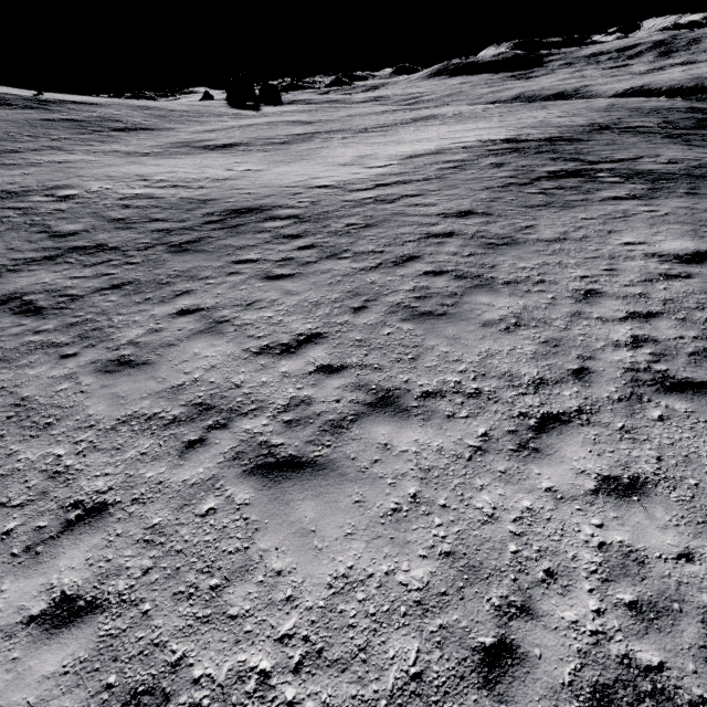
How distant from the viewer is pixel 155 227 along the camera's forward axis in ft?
43.4

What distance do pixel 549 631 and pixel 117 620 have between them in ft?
12.7

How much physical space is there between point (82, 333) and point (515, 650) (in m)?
9.03

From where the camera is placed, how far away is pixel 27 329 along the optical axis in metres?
7.85

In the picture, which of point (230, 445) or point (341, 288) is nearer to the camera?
point (230, 445)

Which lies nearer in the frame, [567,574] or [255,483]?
[567,574]

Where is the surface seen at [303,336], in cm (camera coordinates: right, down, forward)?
(-97, -33, 680)

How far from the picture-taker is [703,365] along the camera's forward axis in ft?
17.6

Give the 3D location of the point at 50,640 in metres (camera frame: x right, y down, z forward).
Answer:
(-2.76, 2.61, 3.21)

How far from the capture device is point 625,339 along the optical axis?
599 cm

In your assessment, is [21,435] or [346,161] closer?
[21,435]

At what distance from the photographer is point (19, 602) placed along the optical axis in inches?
137

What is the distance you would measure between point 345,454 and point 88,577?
2938 mm

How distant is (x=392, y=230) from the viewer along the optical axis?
11.1 meters

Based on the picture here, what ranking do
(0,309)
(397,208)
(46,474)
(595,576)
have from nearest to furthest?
(595,576) < (46,474) < (0,309) < (397,208)

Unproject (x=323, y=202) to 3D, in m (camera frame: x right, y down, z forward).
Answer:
(-1.23, -6.13, 14.36)

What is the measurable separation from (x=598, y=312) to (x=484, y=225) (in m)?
5.25

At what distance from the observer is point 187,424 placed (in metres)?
5.20

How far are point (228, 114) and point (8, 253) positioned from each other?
5973 centimetres

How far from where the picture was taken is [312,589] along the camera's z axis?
3363 millimetres

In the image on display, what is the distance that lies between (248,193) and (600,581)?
701 inches

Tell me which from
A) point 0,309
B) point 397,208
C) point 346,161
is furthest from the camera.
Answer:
point 346,161

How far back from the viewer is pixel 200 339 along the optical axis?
7016 mm
